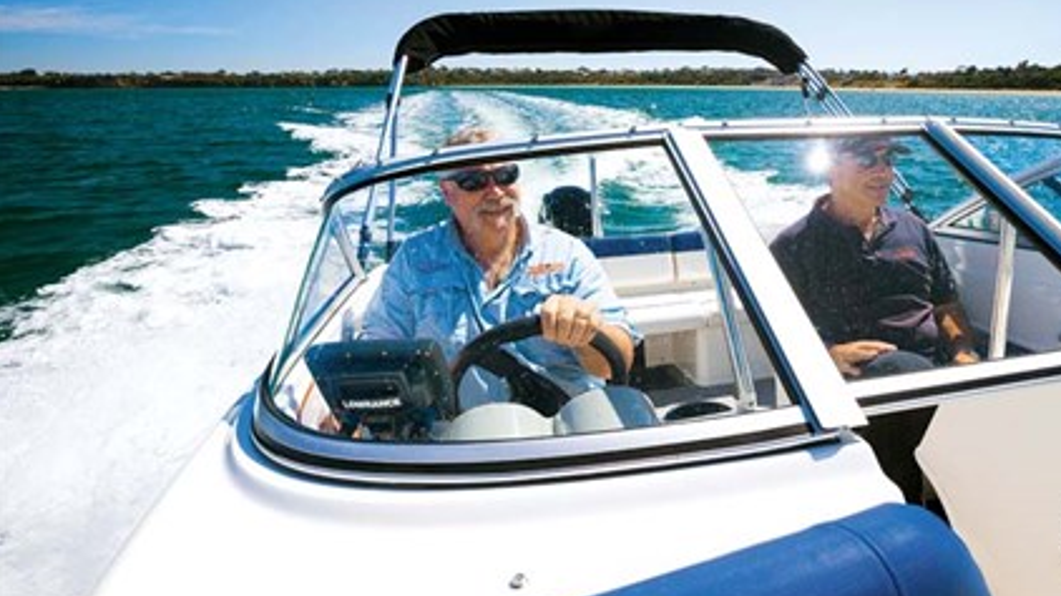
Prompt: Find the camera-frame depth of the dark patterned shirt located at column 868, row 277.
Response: 1.90 m

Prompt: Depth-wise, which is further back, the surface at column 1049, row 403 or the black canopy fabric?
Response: the black canopy fabric

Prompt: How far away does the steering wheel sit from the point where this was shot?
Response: 1.67 m

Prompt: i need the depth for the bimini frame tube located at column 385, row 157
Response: 2.68 m

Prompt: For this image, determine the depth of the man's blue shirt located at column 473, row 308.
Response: 1.83 m

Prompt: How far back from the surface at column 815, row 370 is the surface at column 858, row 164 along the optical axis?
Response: 0.61 m

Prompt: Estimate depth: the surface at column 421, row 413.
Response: 1.52 m

